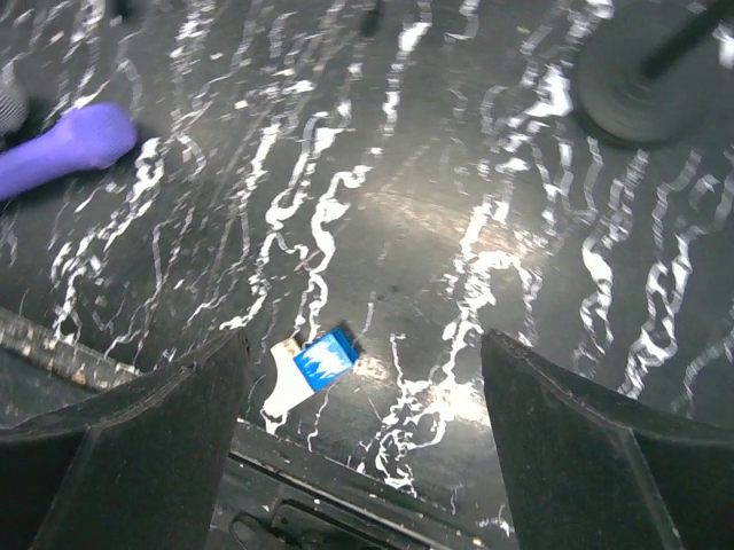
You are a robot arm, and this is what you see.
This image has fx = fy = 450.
(1) How far away from the viewer does the surface at column 309, row 375 sit?
Solution: 35.1 cm
(2) is the surface at column 658, row 473 nearer to camera compared to the surface at column 642, row 281
Write 1 for yes and 0 for no.
Solution: 1
(3) What's the range from the camera to the surface at column 555, row 429?
Solution: 9.0 cm
(4) Along the viewing direction, how far away is the surface at column 335, row 478?
Solution: 38.5 cm
(5) How far from the camera would you say the surface at column 239, row 189 is?
Solution: 38.9 cm
